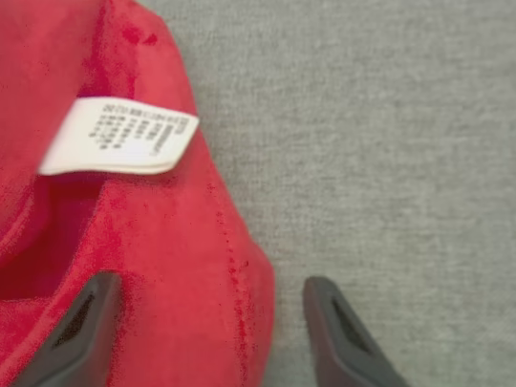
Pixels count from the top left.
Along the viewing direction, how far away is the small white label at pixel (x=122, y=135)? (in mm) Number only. 105
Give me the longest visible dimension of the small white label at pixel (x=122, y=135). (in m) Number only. 0.032
